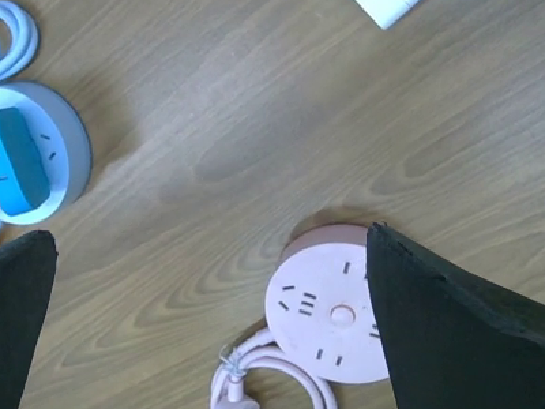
At what distance from the camera does the spot at pixel [130, 14] appear?
Answer:
around 33.7 cm
hey which is further back, the spot at pixel [183, 239] or the spot at pixel [7, 180]
Answer:
the spot at pixel [183, 239]
Report the depth value at the spot at pixel [507, 345].
Answer:
around 7.9 cm
Tell me the distance from the camera to the spot at pixel [161, 361].
Answer:
around 42.8 cm
